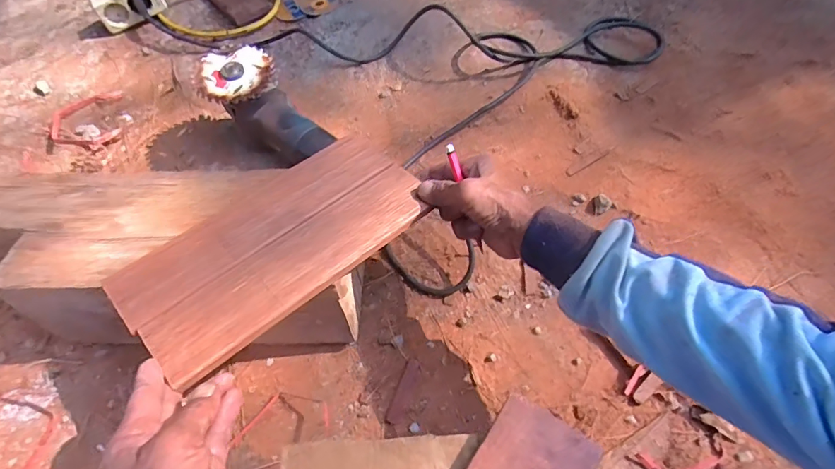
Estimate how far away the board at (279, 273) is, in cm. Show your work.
Edge pixels: (141, 339), (390, 158)
Actual size ≈ 27.2 cm
Size in pixels = sqrt((390 - 141)^2 + (339 - 158)^2) = 308 px
Focal length ≈ 470 px
Distance = focal length * actual size / size in pixels = 470 * 27.2 / 308 = 41.5 cm
